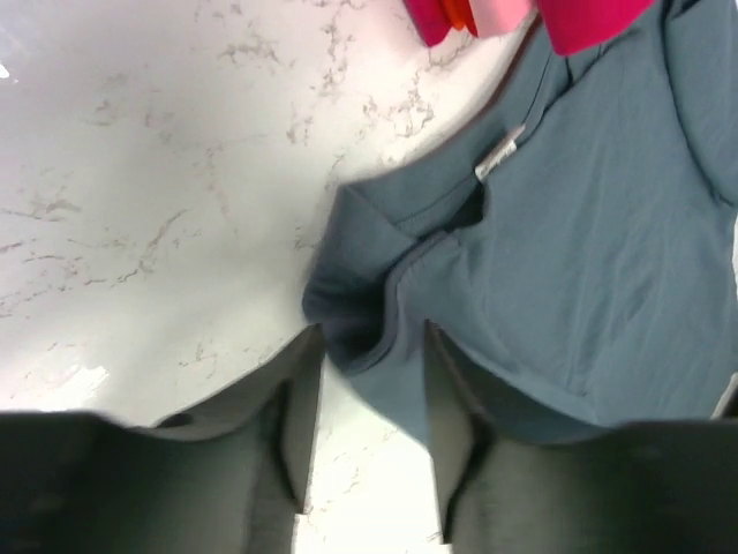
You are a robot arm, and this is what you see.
With x right, y down, z forward as the camera axes, give the position of the small white label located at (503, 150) relative to the gripper's fingertips in metres.
Answer: (0.063, -0.080, 0.068)
